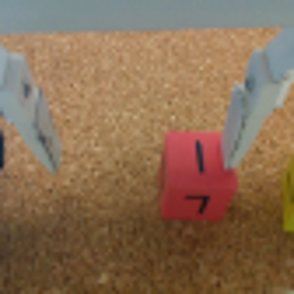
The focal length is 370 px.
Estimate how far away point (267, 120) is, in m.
0.249
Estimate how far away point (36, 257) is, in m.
0.195
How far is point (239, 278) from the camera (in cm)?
18.6
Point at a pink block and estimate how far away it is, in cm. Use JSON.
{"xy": [194, 183], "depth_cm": 17.3}
